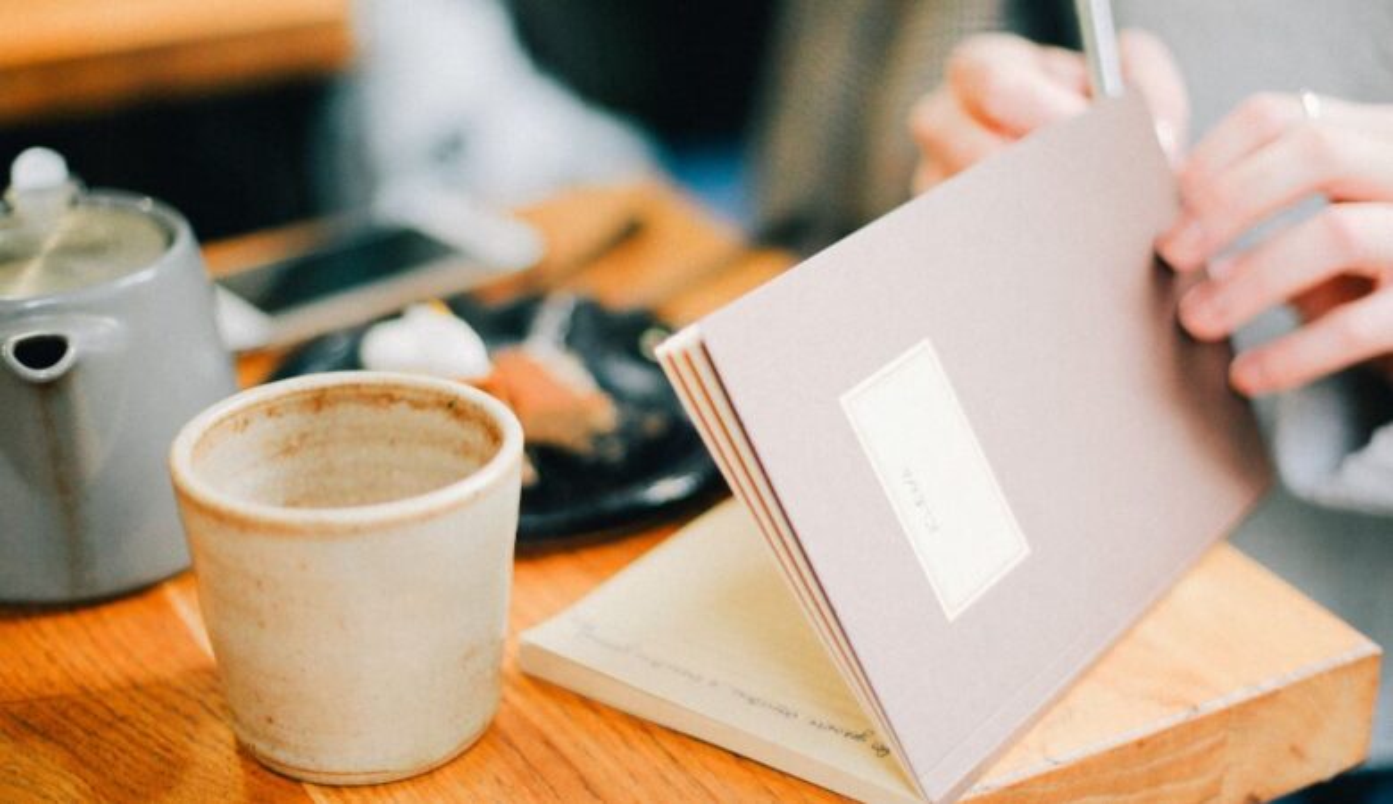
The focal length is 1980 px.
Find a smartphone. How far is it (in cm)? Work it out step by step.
Position in the image: (343, 284)
Opposite edges: (218, 317), (515, 267)
Apparent size = √((515 − 218)² + (317 − 267)²) = 301 px
True size ≈ 11.6 cm
Depth = focal length × true size ÷ apparent size = 1980 × 11.6 ÷ 301 = 76.3 cm
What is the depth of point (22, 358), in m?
0.524
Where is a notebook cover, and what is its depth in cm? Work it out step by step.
Position in the image: (995, 431)
Opposite edges: (931, 795), (1043, 131)
Apparent size = √((1043 − 931)² + (795 − 131)²) = 673 px
True size ≈ 17.9 cm
Depth = focal length × true size ÷ apparent size = 1980 × 17.9 ÷ 673 = 52.7 cm
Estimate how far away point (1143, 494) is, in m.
0.571
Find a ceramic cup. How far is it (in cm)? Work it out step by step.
Position in the image: (352, 565)
Opposite edges: (341, 372), (367, 783)
Apparent size = √((367 − 341)² + (783 − 372)²) = 412 px
True size ≈ 10.2 cm
Depth = focal length × true size ÷ apparent size = 1980 × 10.2 ÷ 412 = 49.0 cm
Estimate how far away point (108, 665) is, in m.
0.552
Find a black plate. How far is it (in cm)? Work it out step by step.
Position in the image: (617, 461)
Opposite edges: (313, 340), (720, 490)
Apparent size = √((720 − 313)² + (490 − 340)²) = 434 px
True size ≈ 14.0 cm
Depth = focal length × true size ÷ apparent size = 1980 × 14.0 ÷ 434 = 63.9 cm
